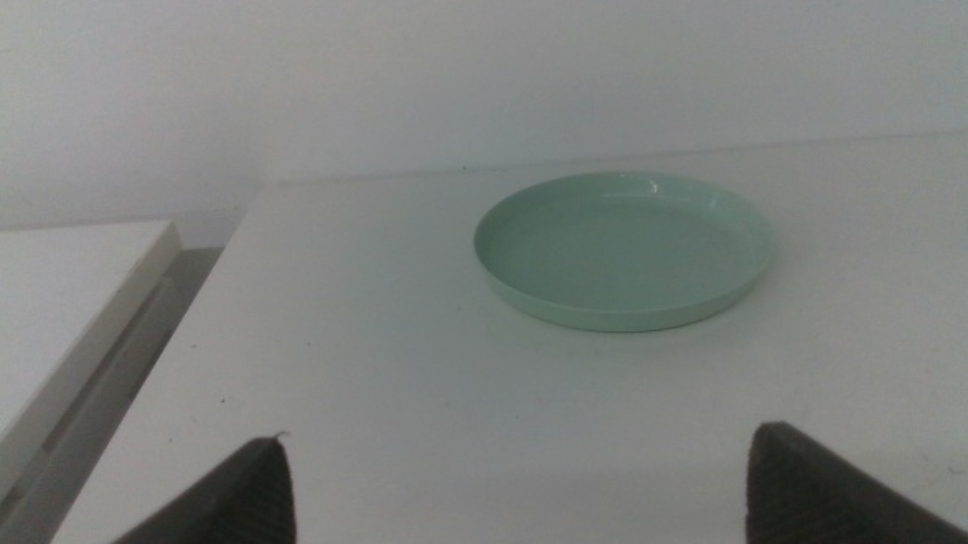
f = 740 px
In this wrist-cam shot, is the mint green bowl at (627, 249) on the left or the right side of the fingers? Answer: right
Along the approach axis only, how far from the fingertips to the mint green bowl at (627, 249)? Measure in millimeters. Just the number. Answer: 358
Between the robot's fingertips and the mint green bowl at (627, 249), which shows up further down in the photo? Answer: the robot's fingertips
